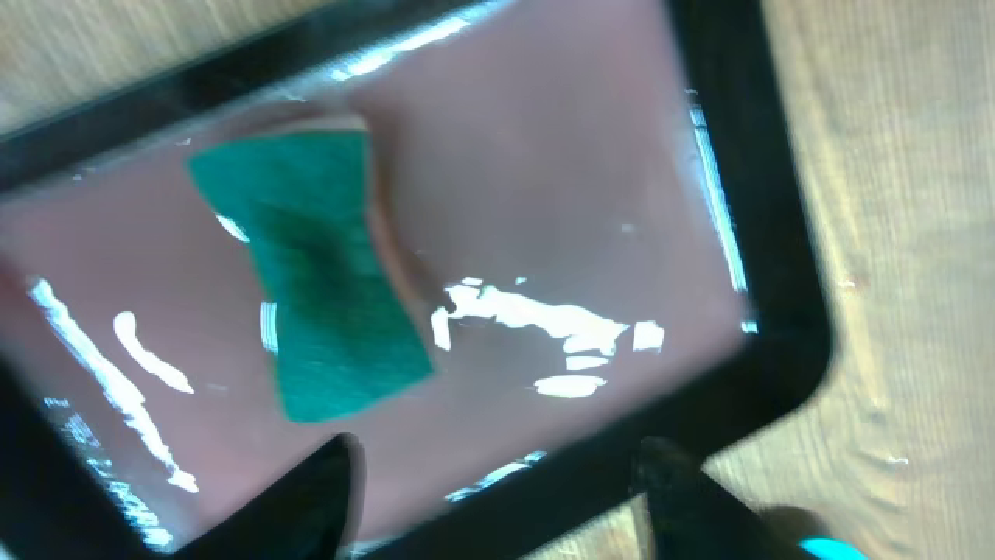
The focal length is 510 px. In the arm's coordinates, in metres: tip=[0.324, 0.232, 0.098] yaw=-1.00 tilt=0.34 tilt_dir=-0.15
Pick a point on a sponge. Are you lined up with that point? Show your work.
Sponge: at (282, 181)
Going straight down, the gripper lands at: (436, 318)
Offset right in the picture ≈ -0.046 m
Offset up in the picture ≈ 0.051 m
Picture right, in the arm's axes = (cos(yaw), sin(yaw)) = (cos(-1.00), sin(-1.00)) = (0.540, -0.841)
Picture up, in the arm's axes = (-sin(yaw), cos(yaw)) = (0.841, 0.540)
Move = offset right * picture right + offset up * picture up = -0.046 * (0.540, -0.841) + 0.051 * (0.841, 0.540) = (0.018, 0.066) m
Goal = tip + move = (0.324, 0.232) + (0.018, 0.066) = (0.342, 0.298) m
Distance to move = sqrt(0.018^2 + 0.066^2) = 0.068 m
Lined up (within 0.02 m)? 0.068 >= 0.02, so no
